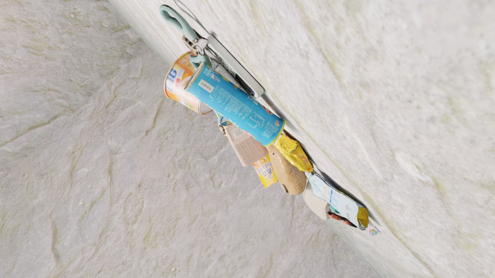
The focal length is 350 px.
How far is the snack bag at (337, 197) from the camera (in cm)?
88.3
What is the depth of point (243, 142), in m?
1.020
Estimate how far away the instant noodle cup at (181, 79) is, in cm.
93.9
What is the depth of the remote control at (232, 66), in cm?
69.4
